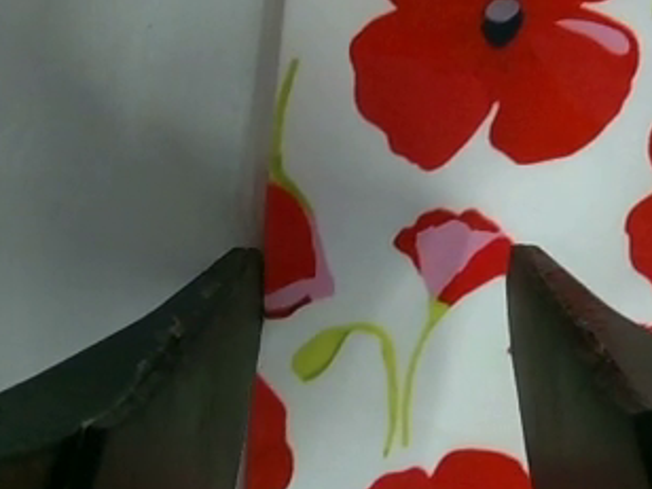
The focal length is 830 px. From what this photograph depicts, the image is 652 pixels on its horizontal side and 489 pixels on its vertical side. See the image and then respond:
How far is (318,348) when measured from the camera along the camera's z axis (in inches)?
6.40

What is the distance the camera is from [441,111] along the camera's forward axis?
6.38 inches

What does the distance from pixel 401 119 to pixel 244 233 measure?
0.04 m

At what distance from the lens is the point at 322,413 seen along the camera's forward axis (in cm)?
16.6

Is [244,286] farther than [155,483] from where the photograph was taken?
Yes

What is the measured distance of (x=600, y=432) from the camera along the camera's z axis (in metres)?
0.09

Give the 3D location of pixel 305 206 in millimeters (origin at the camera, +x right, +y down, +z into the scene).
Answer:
(-4, -7, 155)

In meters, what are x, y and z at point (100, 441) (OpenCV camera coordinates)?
(-0.019, 0.017, 0.074)

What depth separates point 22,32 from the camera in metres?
0.13

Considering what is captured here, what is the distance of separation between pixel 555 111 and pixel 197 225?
0.08 m

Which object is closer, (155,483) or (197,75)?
(155,483)

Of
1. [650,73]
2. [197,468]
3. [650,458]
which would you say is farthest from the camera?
[650,73]

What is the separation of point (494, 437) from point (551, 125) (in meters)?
0.07

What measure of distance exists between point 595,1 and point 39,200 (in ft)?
0.39

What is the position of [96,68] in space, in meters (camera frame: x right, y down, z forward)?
(-0.038, -0.029, 0.136)

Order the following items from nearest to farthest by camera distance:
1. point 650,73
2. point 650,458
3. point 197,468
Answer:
point 650,458 → point 197,468 → point 650,73

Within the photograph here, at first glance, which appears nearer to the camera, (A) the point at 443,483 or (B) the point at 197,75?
(B) the point at 197,75

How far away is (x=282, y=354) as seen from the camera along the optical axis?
16.0 cm

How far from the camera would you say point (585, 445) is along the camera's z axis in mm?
94

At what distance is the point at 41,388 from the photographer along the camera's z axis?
9.1 cm

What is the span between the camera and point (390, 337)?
168 mm

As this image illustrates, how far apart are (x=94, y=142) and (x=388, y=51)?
5.6 cm
